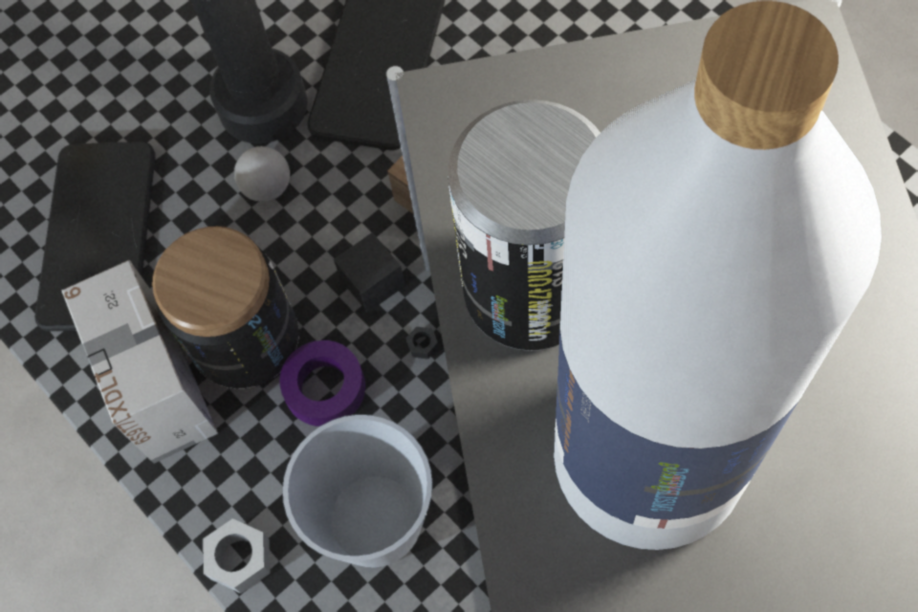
distance from camera to point 400,429?
Options: 72.9cm | 741.0cm | 158.0cm | 342.1cm
=> 72.9cm
Find out if the can at 515,216 is farther than 80cm from the camera
Options: No | Yes
=> No
Please give distance of the bottle at 706,279 from the nut at 422,334.
Options: 83.7cm | 53.8cm
=> 53.8cm
closer one? the box at 138,363 / the bottle at 706,279
Options: the box | the bottle
=> the bottle
Compute the norm of the vector from the can at 515,216 to point 517,54.
Options: 20.3cm | 65.3cm | 36.4cm | 11.3cm
=> 20.3cm
Between point 473,69 and point 142,355, which is at greater depth?
Options: point 473,69 | point 142,355
=> point 142,355
Estimate the extra distance from the camera to point 221,357 compared with point 577,519.
Options: 23.0cm | 10.7cm
=> 23.0cm
From this vantage point, how far off is the nut at 422,334?
Options: 48.8cm | 144.2cm | 83.9cm
=> 83.9cm
